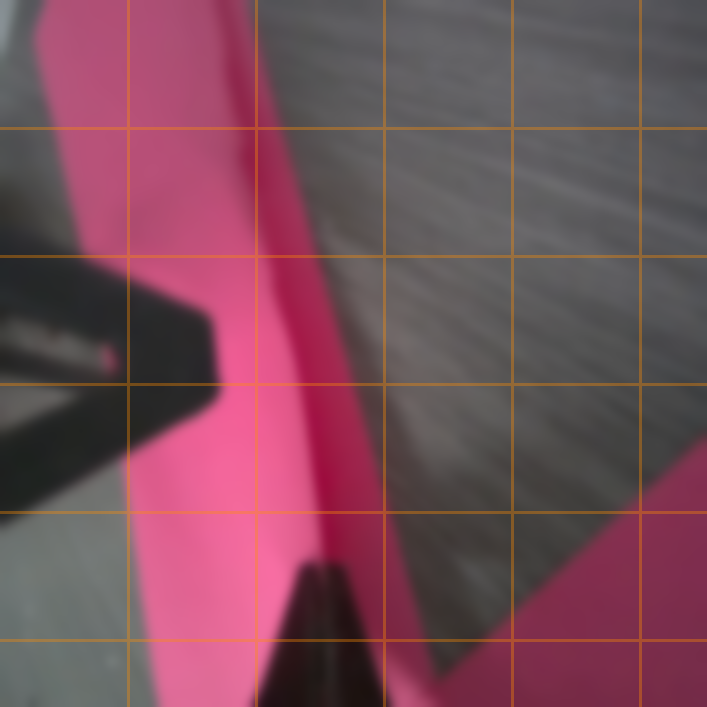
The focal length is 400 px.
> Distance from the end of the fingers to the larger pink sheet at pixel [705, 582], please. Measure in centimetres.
approx. 7.0cm
